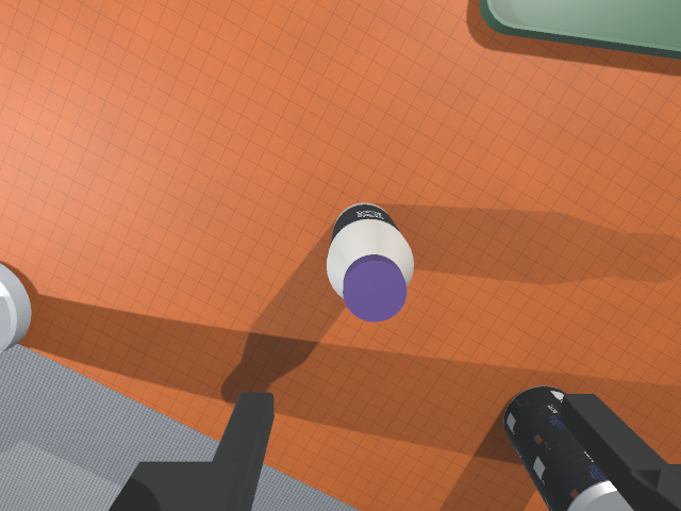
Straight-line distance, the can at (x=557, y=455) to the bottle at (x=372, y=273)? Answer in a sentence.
That's roughly 8.7 inches.
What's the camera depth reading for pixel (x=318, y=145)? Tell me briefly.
Approximately 13.6 inches.
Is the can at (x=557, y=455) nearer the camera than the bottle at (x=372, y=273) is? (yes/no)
no
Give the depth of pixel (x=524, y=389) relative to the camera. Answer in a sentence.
Its depth is about 15.3 inches.
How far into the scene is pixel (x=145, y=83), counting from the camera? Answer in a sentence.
Pixel (x=145, y=83) sits about 13.3 inches away.
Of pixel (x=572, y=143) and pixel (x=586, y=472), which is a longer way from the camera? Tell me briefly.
pixel (x=572, y=143)
